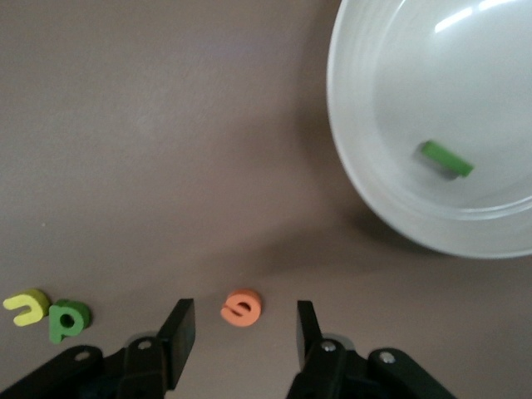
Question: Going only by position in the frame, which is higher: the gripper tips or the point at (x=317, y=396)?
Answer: The gripper tips

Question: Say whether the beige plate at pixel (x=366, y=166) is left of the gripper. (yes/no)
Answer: No

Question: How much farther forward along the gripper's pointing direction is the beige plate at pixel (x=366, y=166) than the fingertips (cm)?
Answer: 2.3 centimetres

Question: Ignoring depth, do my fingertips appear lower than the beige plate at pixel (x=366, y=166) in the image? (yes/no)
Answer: Yes

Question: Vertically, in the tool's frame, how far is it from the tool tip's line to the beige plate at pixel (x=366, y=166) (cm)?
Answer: 7.6 centimetres up

